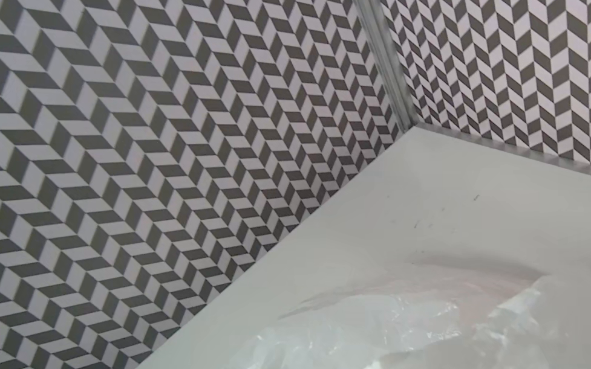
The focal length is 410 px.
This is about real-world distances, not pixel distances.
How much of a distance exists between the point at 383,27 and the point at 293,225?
0.36 meters

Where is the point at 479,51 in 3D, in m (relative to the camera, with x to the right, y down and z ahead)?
(0.253, -0.171, 0.525)

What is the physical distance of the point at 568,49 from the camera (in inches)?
16.17

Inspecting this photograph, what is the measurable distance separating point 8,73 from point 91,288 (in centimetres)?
26.3

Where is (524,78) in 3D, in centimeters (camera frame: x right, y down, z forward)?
(29.4, -13.0, 48.0)

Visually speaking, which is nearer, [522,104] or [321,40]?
[522,104]

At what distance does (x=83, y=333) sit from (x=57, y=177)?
0.681ft

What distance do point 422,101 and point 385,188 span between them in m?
0.18

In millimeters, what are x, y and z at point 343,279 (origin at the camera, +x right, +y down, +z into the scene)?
(68, 119, 532)

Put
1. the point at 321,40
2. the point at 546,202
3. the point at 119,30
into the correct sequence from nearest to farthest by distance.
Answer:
the point at 546,202 → the point at 119,30 → the point at 321,40

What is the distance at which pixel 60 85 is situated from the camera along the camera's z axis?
0.55m

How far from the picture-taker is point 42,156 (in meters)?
0.57

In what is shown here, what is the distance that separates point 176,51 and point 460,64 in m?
0.39

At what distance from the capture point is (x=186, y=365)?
0.57 metres

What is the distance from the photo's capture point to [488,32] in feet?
1.62

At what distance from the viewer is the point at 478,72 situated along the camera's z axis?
0.55m

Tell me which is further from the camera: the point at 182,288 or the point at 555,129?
the point at 182,288

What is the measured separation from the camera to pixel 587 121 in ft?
1.42

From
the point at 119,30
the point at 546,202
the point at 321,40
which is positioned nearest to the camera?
the point at 546,202

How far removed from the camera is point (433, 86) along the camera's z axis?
64.7 centimetres

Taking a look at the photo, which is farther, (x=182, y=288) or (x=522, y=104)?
(x=182, y=288)

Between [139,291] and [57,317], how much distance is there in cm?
9.5

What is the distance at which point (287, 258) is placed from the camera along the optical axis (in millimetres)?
626
